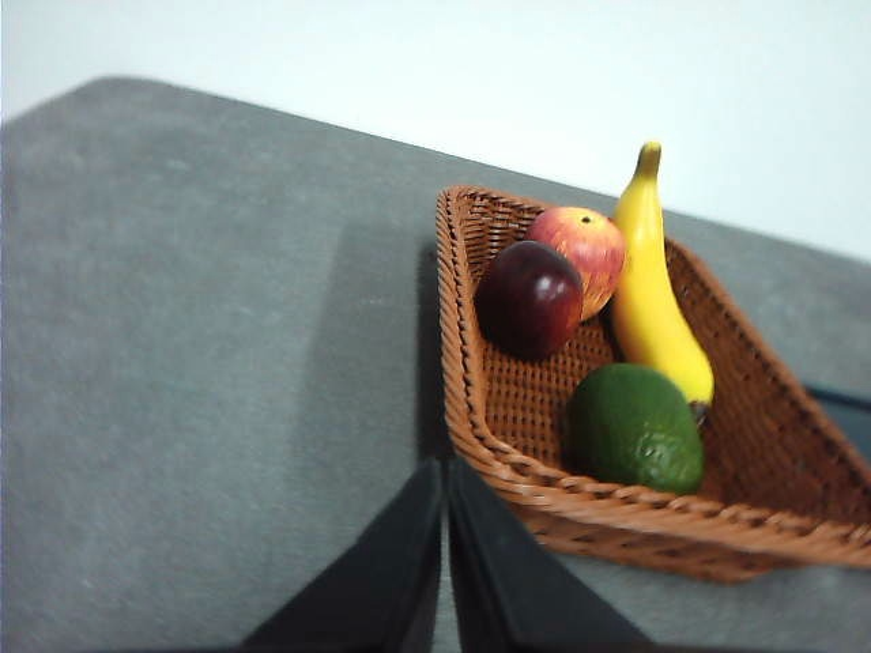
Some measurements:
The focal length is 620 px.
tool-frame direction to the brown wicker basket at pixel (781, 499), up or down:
down
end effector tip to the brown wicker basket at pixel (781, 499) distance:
24 cm
